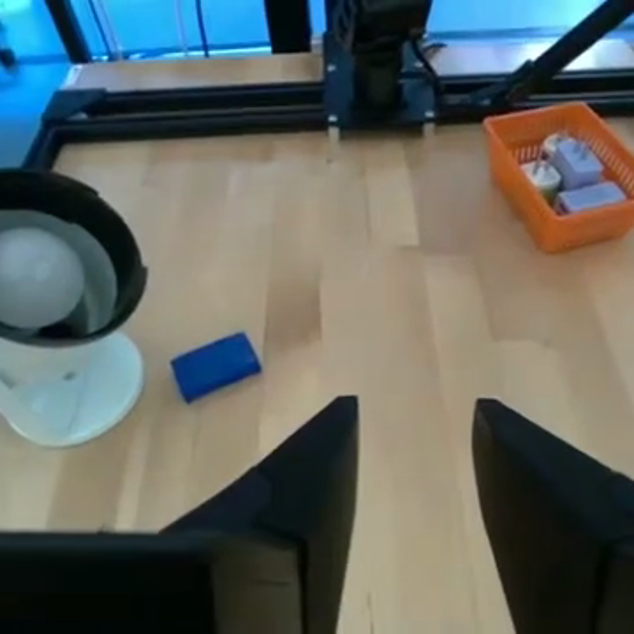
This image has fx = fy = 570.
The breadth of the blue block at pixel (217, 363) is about 3.6 cm.
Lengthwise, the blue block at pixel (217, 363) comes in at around 6.1 cm.
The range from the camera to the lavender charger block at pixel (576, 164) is 52.2 cm.
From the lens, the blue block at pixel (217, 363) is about 44.3 cm away.
